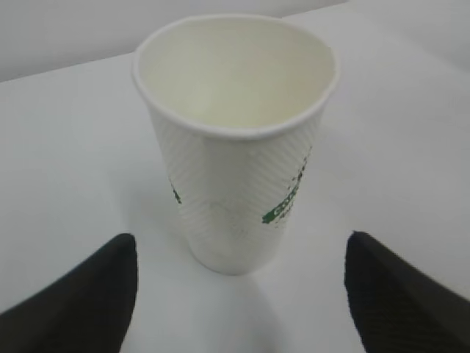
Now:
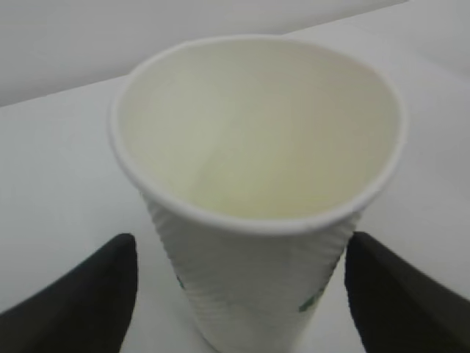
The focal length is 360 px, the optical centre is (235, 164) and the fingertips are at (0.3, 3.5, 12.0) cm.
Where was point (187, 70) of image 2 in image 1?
[189, 37]
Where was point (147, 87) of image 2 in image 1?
[159, 48]
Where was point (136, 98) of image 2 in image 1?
[151, 55]
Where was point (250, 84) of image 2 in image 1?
[235, 49]
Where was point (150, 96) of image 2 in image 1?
[161, 54]
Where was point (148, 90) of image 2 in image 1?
[160, 50]
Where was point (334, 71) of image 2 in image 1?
[294, 39]
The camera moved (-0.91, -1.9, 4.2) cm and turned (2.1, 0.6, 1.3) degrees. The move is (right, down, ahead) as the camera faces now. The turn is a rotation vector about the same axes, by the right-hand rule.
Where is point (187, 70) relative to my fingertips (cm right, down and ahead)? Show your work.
Match in image 1: (189, 37)
Lens distortion: small
With the camera's turn undone = (189, 37) rotated by (-2.1, -0.6, -1.3) degrees = (183, 53)
Disparity in y = 53 - 70 = -17 px
Pixels from centre = 53 - 164 = -111 px
Depth = (focal length * move down - pixels from centre * move ahead) / disparity = (360 * (-1.9) - (-111) * 4.2) / (-17) = (-684 - (-466.2)) / (-17) = -217.8 / (-17) = 12.8 cm
Right of the camera = (x - centre x) * depth / focal length = (187 - 235) * 12.8 / 360 = -1.7 cm
Down from the camera = (y - centre y) * depth / focal length = (70 - 164) * 12.8 / 360 = -3.3 cm
From the fingertips = (right, down, depth) - fingertips = (-1.7, -3.3, 12.8) - (0.3, 3.5, 12.0) = (-2.0, -6.8, 0.8) cm
Would closing now pinch that exact spot? no
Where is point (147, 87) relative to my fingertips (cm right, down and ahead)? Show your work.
Match in image 1: (159, 48)
Lens distortion: small
With the camera's turn undone = (159, 48) rotated by (-2.1, -0.6, -1.3) degrees = (153, 64)
Disparity in y = 64 - 87 = -23 px
Pixels from centre = 64 - 164 = -100 px
Depth = (focal length * move down - pixels from centre * move ahead) / disparity = (360 * (-1.9) - (-100) * 4.2) / (-23) = (-684 - (-420)) / (-23) = -264 / (-23) = 11.5 cm
Right of the camera = (x - centre x) * depth / focal length = (147 - 235) * 11.5 / 360 = -2.8 cm
Down from the camera = (y - centre y) * depth / focal length = (87 - 164) * 11.5 / 360 = -2.5 cm
From the fingertips = (right, down, depth) - fingertips = (-2.8, -2.5, 11.5) - (0.3, 3.5, 12.0) = (-3.1, -6.0, -0.5) cm
Would closing now pinch that exact spot? no
